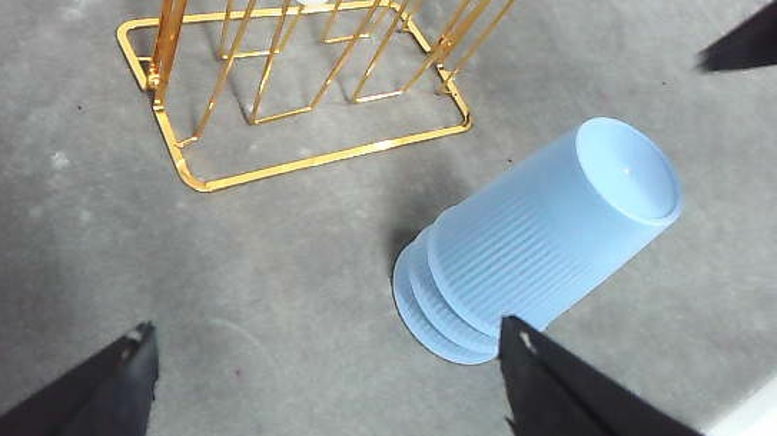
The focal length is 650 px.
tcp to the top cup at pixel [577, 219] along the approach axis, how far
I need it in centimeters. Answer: About 15.6 centimeters
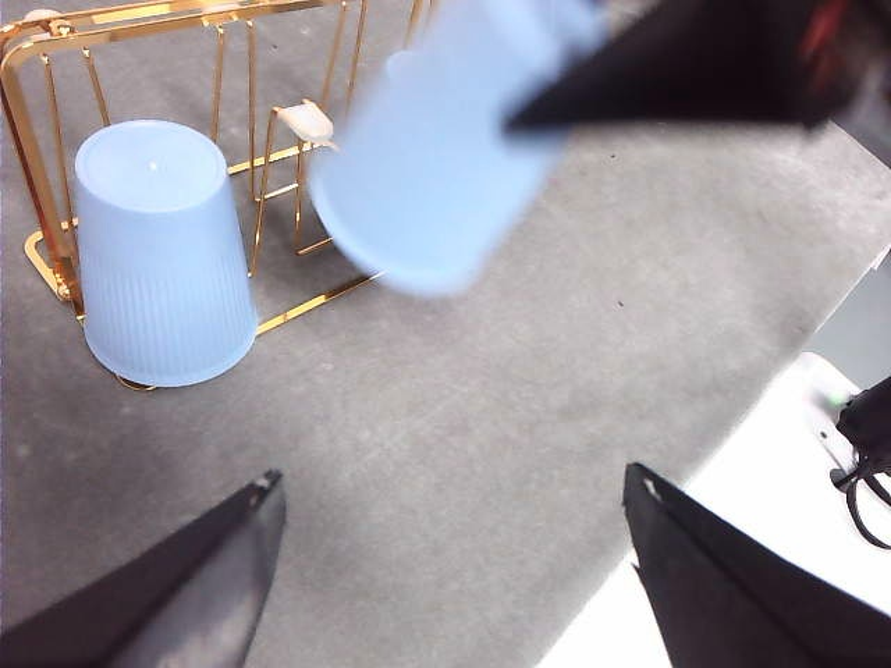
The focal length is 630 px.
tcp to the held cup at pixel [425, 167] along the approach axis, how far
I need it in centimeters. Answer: About 10.7 centimeters
